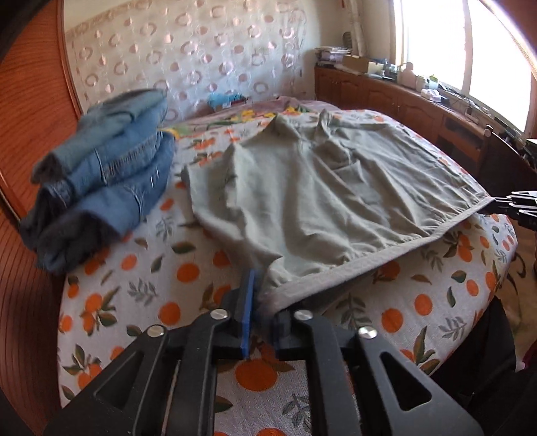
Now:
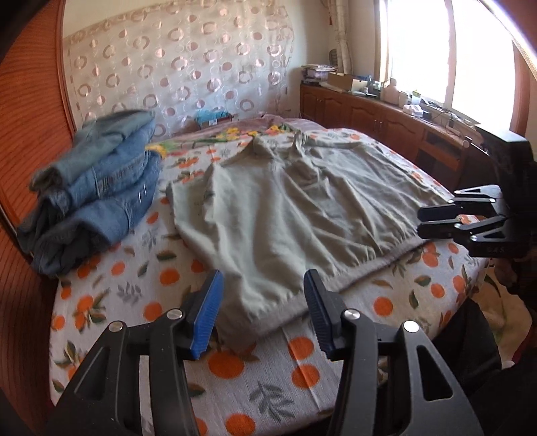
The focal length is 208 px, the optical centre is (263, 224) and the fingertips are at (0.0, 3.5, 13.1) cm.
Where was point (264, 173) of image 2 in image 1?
[291, 154]
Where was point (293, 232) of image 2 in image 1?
[331, 216]
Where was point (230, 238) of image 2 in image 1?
[259, 225]
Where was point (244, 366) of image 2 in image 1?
[278, 376]
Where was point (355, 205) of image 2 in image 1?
[391, 192]
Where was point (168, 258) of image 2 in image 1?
[186, 251]
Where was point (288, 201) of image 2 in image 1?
[320, 183]
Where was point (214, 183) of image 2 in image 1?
[236, 164]
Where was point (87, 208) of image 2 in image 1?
[92, 197]
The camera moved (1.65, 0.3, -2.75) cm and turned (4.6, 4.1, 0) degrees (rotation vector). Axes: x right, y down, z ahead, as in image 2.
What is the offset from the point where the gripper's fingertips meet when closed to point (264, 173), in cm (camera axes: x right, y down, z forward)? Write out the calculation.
In image 1: (291, 154)
Lens distortion: too large to triangulate
Estimated depth ≈ 30.3 cm
Right of the camera ≈ 0.2 cm
Down from the camera ≈ -7.6 cm
From the fingertips = (right, down, depth) - fingertips = (0.2, -7.6, 30.3) - (0.0, 3.5, 13.1) = (0.2, -11.1, 17.2) cm
Between the fingers? no
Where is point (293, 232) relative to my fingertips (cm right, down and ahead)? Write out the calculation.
In image 1: (331, 216)
Lens distortion: too large to triangulate
Estimated depth ≈ 21.8 cm
Right of the camera = (x - centre x) * depth / focal length = (293 - 263) * 21.8 / 208 = 3.1 cm
Down from the camera = (y - centre y) * depth / focal length = (232 - 224) * 21.8 / 208 = 0.8 cm
From the fingertips = (right, down, depth) - fingertips = (3.1, 0.8, 21.8) - (0.0, 3.5, 13.1) = (3.1, -2.7, 8.7) cm
Between the fingers? no
